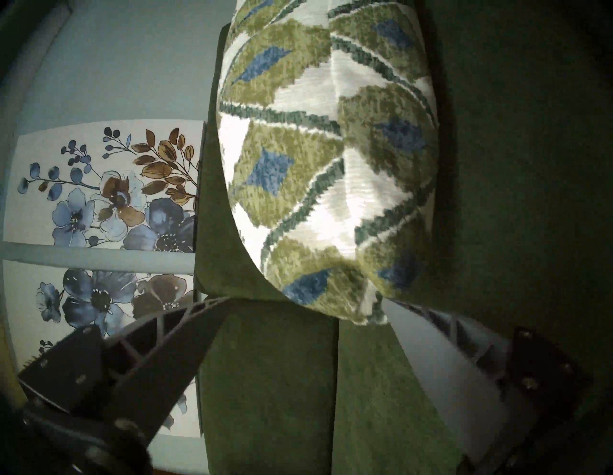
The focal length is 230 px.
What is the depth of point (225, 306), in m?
0.107
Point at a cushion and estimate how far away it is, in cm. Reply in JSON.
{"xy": [326, 109], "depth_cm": 12.8}
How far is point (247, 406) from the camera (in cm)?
60.3
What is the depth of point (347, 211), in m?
0.122
